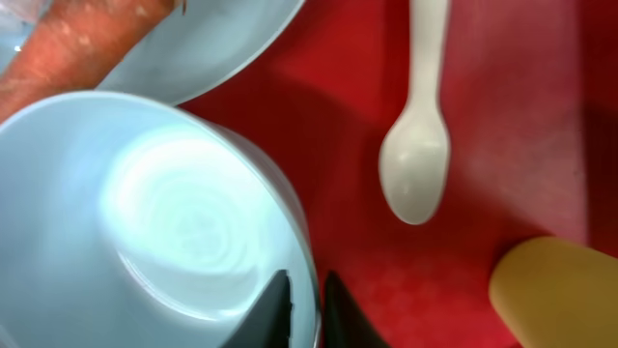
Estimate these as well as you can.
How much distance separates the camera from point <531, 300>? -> 15.2 cm
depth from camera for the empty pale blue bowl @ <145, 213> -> 13.6 cm
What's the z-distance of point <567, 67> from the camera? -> 15.1 cm
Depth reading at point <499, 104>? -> 15.3 cm
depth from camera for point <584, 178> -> 17.0 cm
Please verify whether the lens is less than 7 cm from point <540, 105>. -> no
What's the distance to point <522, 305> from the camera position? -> 15.6 cm
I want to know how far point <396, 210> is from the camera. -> 15.0 cm
